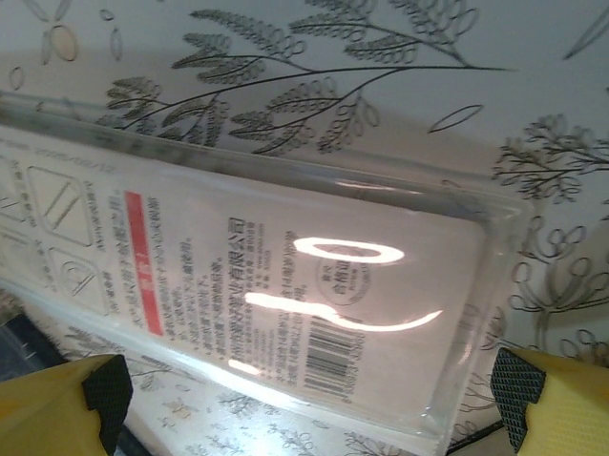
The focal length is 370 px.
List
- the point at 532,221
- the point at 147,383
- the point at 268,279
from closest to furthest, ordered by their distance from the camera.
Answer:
the point at 532,221
the point at 268,279
the point at 147,383

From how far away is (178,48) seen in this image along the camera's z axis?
0.303ft

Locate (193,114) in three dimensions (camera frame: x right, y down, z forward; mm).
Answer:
(-30, -30, 99)

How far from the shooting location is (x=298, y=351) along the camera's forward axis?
0.358 ft

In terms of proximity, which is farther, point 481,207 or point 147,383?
point 147,383

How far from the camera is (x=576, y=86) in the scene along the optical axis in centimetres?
6.8

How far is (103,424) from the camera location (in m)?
0.082

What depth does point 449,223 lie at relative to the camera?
0.086m

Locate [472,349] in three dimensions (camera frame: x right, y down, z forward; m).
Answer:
(0.045, 0.033, 0.099)

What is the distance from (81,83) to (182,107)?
0.114 feet

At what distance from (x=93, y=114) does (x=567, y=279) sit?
134mm

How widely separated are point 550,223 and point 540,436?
4.5cm

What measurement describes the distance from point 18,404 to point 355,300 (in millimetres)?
73

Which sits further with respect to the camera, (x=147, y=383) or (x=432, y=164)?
(x=147, y=383)

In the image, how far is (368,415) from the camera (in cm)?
11.6

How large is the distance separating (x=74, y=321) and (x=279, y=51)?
0.139 meters

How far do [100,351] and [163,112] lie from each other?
0.123 m

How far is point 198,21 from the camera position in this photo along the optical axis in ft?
0.288

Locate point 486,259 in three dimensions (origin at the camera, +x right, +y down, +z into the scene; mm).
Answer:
(43, 8, 88)

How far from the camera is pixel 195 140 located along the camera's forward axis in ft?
0.335

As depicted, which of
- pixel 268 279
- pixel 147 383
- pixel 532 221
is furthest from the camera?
pixel 147 383

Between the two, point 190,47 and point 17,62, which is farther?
point 17,62

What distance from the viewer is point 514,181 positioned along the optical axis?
0.078 meters
